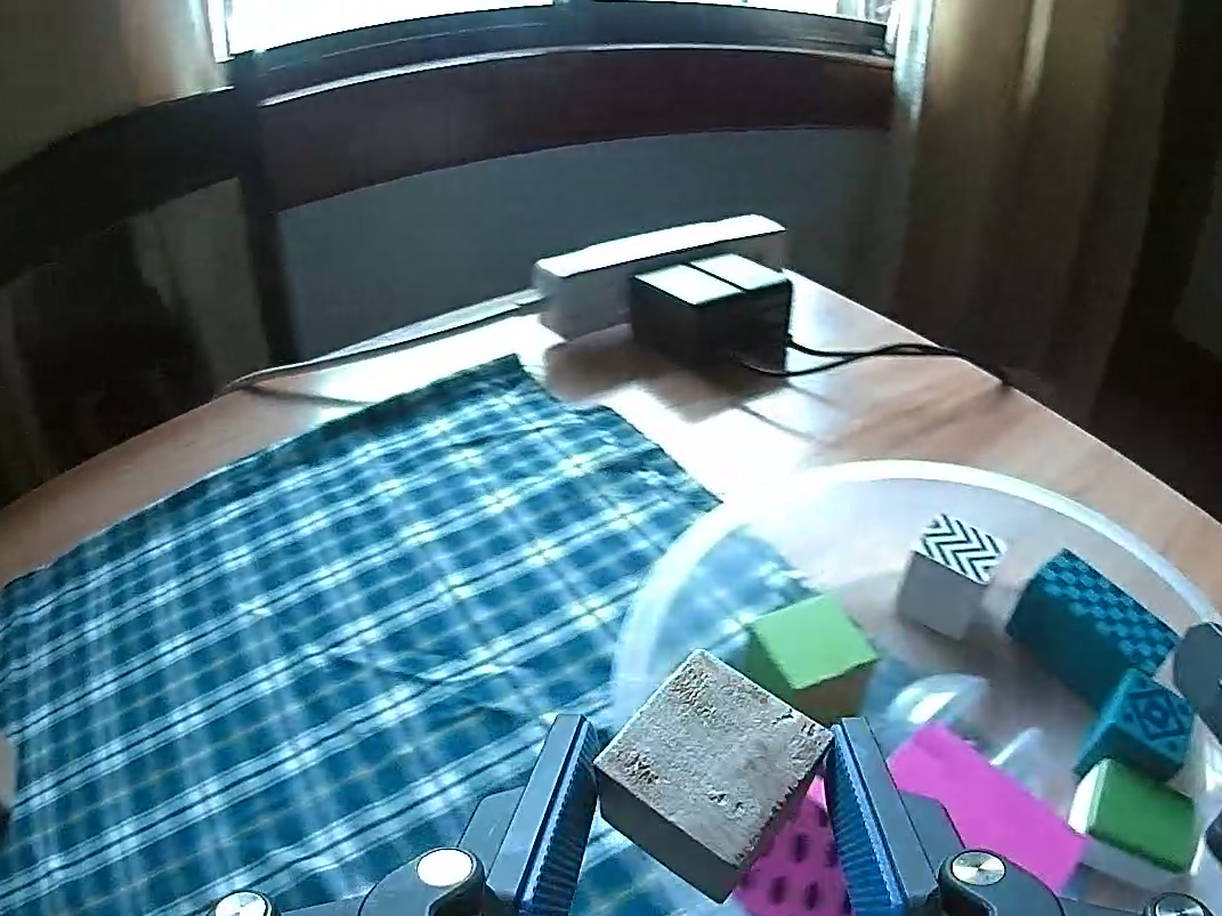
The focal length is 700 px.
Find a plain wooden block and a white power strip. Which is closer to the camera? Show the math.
Plain wooden block: pixel (712, 767), depth ~ 11.1 cm
White power strip: pixel (588, 284), depth ~ 38.6 cm
Compare the depths: 11.1 < 38.6
Closer to the camera: plain wooden block
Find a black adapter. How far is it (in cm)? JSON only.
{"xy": [712, 307], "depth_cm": 37.1}
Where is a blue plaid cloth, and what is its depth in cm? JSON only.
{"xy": [249, 598], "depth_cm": 24.4}
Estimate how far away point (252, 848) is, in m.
0.170
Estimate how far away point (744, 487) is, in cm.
31.3
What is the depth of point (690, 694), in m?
0.119
